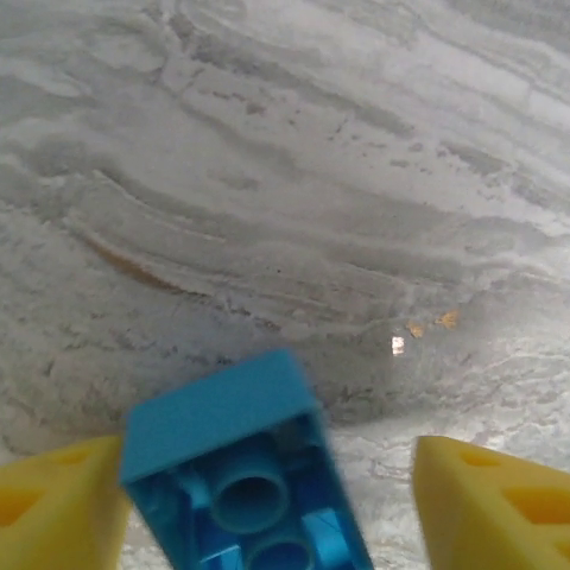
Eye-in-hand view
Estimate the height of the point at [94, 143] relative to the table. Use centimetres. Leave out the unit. 0.0
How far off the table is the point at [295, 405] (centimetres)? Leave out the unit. 2.2
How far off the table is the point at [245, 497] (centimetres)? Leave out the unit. 2.1
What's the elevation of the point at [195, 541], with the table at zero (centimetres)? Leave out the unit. 1.9
